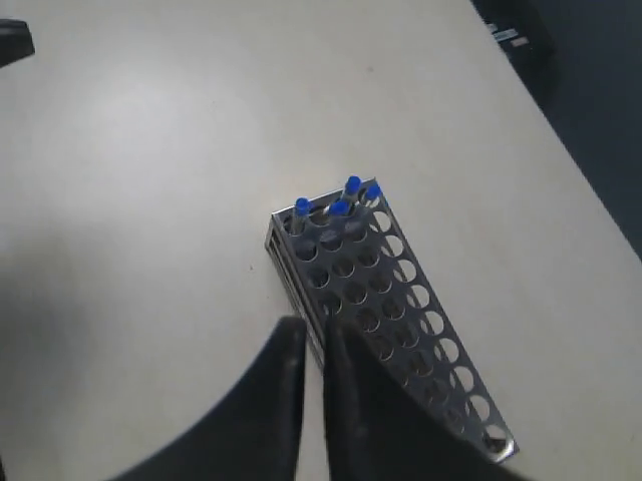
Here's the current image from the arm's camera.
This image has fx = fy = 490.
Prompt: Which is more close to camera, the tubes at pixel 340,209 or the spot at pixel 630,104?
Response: The tubes at pixel 340,209.

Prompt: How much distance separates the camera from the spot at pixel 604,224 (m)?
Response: About 0.605 m.

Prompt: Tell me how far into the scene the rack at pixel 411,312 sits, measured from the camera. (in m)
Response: About 0.439 m.

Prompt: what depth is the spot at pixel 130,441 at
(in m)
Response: About 0.440 m.

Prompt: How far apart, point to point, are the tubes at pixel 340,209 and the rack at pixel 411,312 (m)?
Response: About 0.111 m.

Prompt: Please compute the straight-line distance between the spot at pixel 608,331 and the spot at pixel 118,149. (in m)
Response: About 0.575 m.

